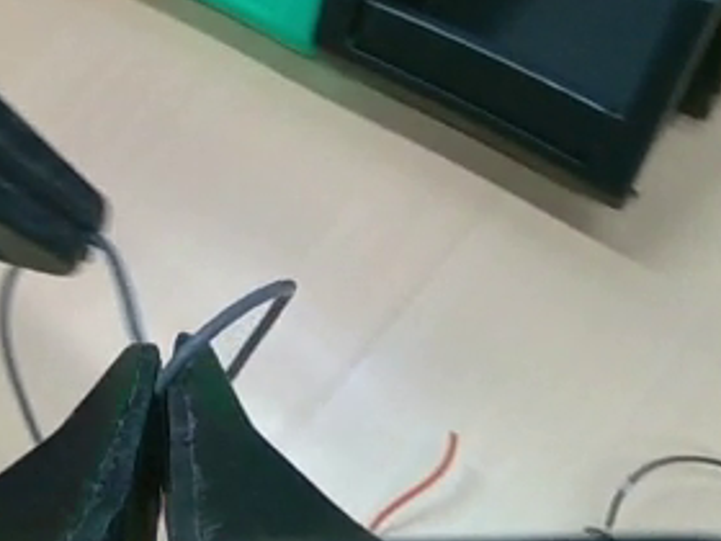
distance from camera to the spot at pixel (163, 127) ... 15.5in
distance from camera to the spot at pixel (521, 472) ... 12.3in
distance from camera to the spot at pixel (457, 318) ... 13.3in
distance from camera to the spot at pixel (498, 490) ... 12.3in
distance from camera to the spot at pixel (390, 387) ... 13.0in
